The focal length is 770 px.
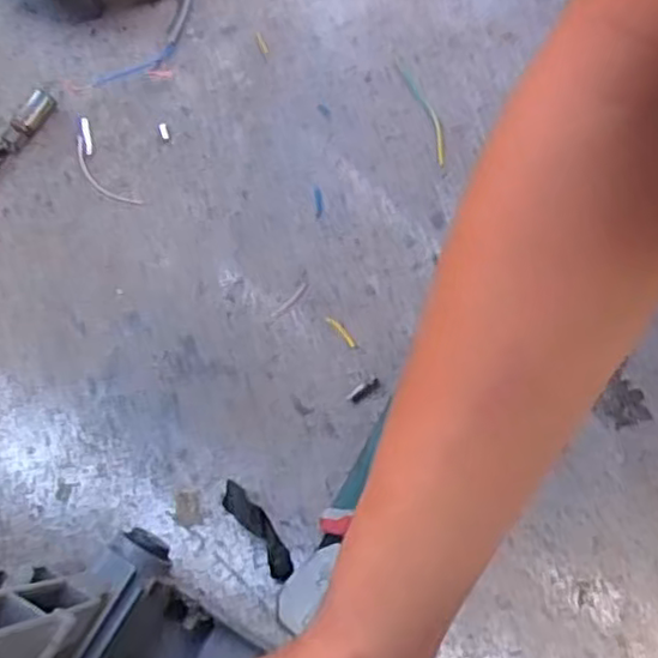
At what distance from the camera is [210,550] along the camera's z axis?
0.543 m

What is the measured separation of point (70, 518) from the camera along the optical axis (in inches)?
21.82

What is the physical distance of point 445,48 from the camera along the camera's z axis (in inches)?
23.14

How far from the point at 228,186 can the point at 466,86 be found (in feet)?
0.666

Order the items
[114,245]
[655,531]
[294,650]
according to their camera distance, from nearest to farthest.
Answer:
[294,650] → [655,531] → [114,245]

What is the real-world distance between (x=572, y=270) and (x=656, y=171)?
4.5 cm

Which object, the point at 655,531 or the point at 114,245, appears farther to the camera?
the point at 114,245

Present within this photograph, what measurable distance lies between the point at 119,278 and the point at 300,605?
0.260 meters

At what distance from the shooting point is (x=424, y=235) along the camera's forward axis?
1.863 ft

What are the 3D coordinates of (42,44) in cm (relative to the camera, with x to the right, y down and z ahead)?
(-23.3, -23.2, 61.7)

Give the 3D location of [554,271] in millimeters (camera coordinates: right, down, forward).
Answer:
(80, -21, 266)

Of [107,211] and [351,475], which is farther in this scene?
[107,211]

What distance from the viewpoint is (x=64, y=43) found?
0.618 meters

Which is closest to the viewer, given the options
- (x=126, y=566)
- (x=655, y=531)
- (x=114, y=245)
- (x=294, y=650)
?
(x=294, y=650)

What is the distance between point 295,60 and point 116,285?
0.740ft

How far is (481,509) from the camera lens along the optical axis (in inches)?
12.13

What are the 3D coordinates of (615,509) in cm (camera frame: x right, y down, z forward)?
(19.5, 12.1, 52.9)

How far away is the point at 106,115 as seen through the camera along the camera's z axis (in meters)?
0.602

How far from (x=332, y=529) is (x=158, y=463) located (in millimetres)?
130

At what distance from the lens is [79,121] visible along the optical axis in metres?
0.598

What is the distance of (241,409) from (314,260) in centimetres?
11.8

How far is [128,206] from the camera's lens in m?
0.589

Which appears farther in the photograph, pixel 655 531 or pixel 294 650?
pixel 655 531
